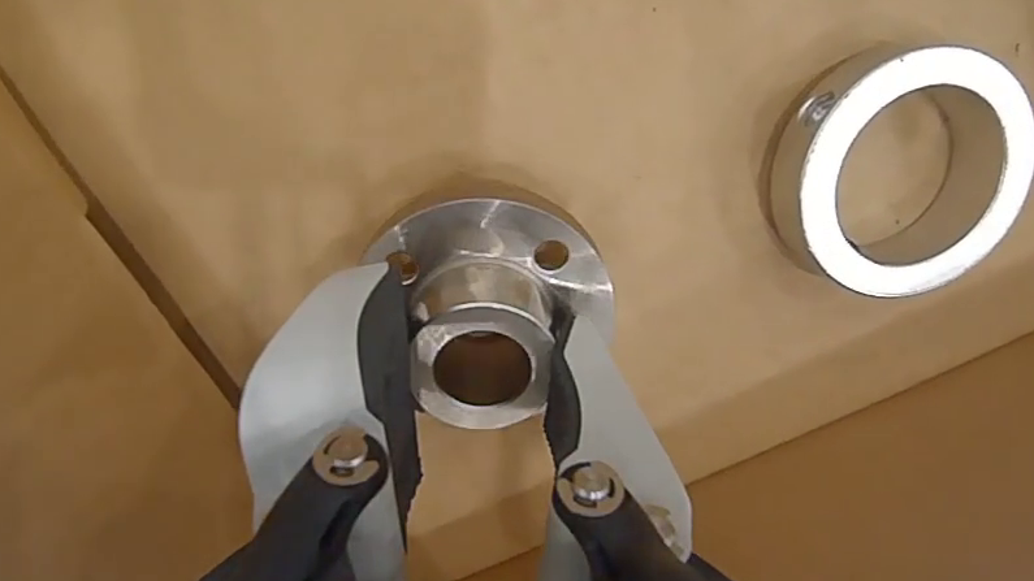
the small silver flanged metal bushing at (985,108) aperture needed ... 5.2 cm.
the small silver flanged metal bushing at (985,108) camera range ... 11.7 cm.
